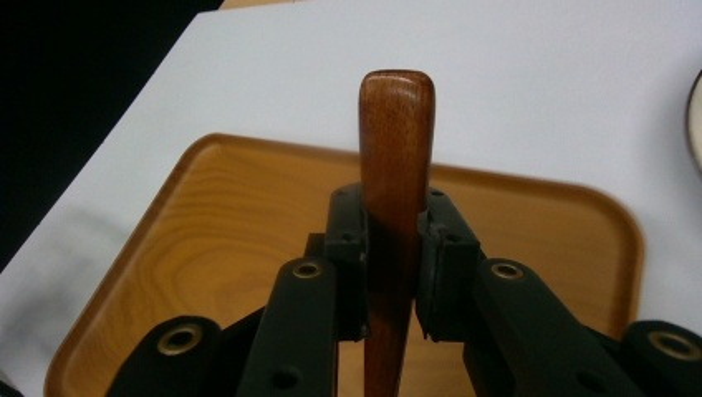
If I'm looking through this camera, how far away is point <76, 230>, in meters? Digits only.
0.404

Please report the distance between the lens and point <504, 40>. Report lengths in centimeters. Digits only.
29.2

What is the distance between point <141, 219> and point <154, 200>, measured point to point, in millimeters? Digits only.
21

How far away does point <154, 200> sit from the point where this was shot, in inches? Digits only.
14.0

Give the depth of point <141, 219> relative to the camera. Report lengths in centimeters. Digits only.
34.9

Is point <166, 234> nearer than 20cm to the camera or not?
No

